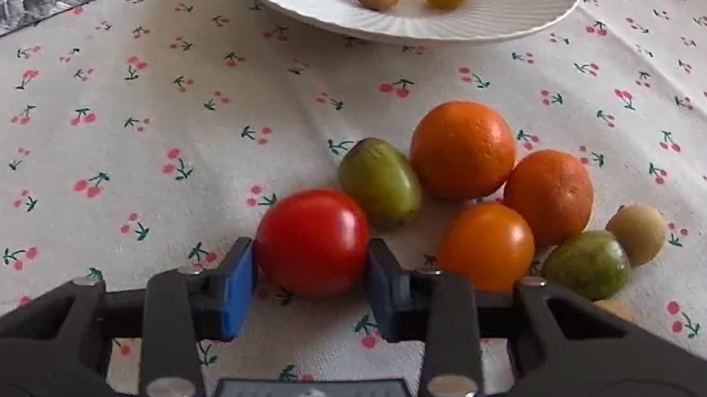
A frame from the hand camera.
Centring the cherry-print cloth at x=123, y=136 horizontally in the photo means moving it to the right.
Horizontally in the image, the red tomato at x=311, y=239 is, relative to the cherry-print cloth at x=123, y=136, to the right.
In terms of distance from the viewer, the red tomato at x=311, y=239 is, compared with the cherry-print cloth at x=123, y=136, closer.
Left/right direction to push the green fruit at x=375, y=173 to the cherry-print cloth at x=123, y=136: left.
In this shot, the vertical image direction of the red tomato at x=311, y=239 with respect to the green fruit at x=375, y=173 is down.
